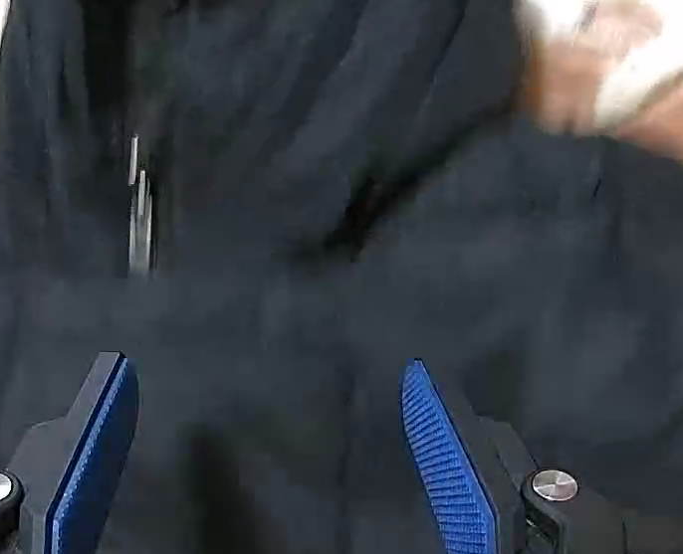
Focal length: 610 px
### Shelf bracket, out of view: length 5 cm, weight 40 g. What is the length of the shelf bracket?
5 cm

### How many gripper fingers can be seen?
There are two gripper fingers in view.

### As seen in the photo, which lies farther from the camera: the spot at pixel (226, 318) or the spot at pixel (90, 167)?
That would be the spot at pixel (90, 167).

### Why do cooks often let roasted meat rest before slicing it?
Resting helps the meat hold on to more of its juices when it is cut.

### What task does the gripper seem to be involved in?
Handling a dark garment or fabric

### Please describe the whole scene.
Dark, wrinkled fabric fills most of the view, with a shiny metallic-looking strip on the left. A gripper's two fingers with blue ridged pads reach in from the bottom. Something blurry in white and skin-like tones shows at the top right.

